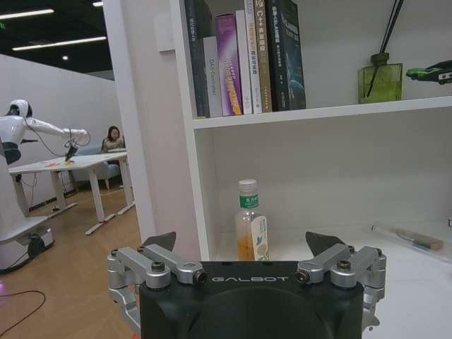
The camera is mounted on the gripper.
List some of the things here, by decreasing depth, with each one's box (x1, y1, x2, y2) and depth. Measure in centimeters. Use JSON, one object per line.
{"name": "blue sofa", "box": [72, 145, 121, 189], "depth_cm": 488.0}
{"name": "white table", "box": [9, 152, 135, 235], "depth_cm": 293.4}
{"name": "green glass diffuser bottle", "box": [358, 52, 403, 104], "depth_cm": 68.7}
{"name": "book", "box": [280, 0, 306, 109], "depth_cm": 64.1}
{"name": "plastic beverage bottle", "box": [236, 179, 270, 261], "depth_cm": 59.2}
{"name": "book", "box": [203, 36, 222, 117], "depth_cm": 58.6}
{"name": "book", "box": [236, 10, 253, 114], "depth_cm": 57.7}
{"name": "book", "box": [185, 0, 213, 117], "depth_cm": 57.1}
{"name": "book", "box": [215, 14, 242, 116], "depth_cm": 56.6}
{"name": "book", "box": [266, 0, 289, 111], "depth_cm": 56.0}
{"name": "book", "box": [244, 0, 262, 114], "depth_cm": 55.2}
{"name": "book", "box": [254, 0, 272, 112], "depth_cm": 53.7}
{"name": "white table", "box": [215, 220, 452, 339], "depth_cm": 46.2}

